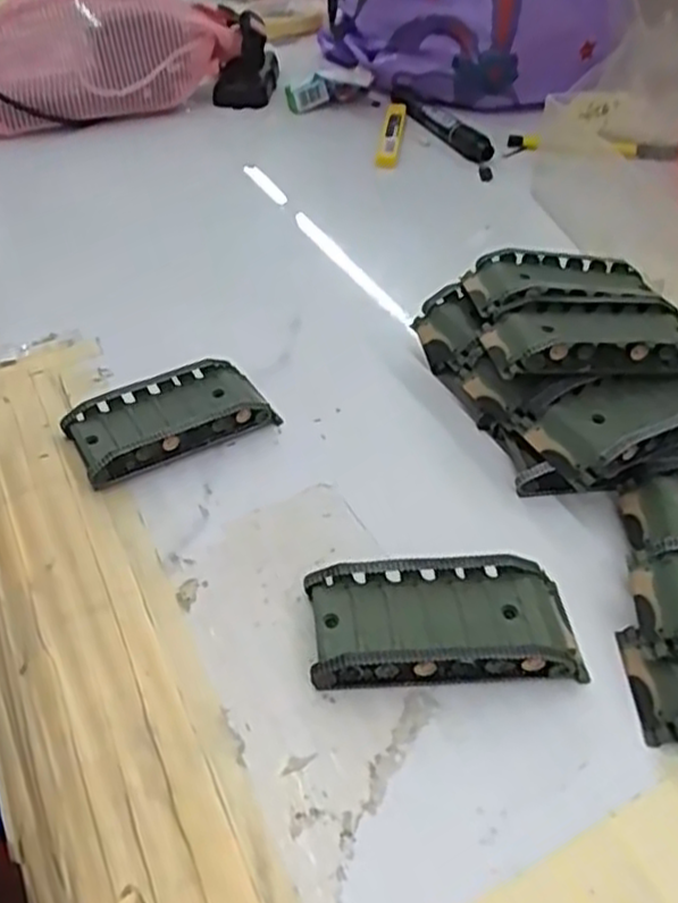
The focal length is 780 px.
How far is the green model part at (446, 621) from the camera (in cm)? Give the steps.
Endpoints: (314, 625), (568, 618)
True span ≈ 9.5 cm
Span in the image = sqrt((568 - 314)^2 + (625 - 618)^2) = 254 px
Distance = focal length * true span / span in the image = 780 * 9.5 / 254 = 29.2 cm
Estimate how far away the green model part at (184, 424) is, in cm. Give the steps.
Endpoints: (77, 452), (255, 388)
True span ≈ 9.2 cm
Span in the image = sqrt((255 - 77)^2 + (452 - 388)^2) = 189 px
Distance = focal length * true span / span in the image = 780 * 9.2 / 189 = 38.0 cm
